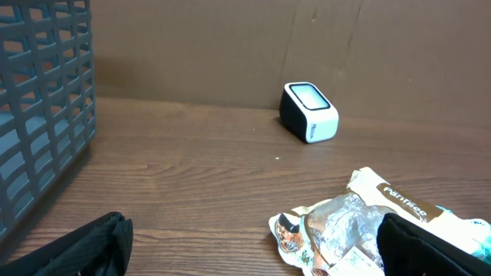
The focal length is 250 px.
1. will need to grip the white barcode scanner, how wide is it
0.144 metres
2. Could you estimate how far the white barcode label is from the camera?
0.249 metres
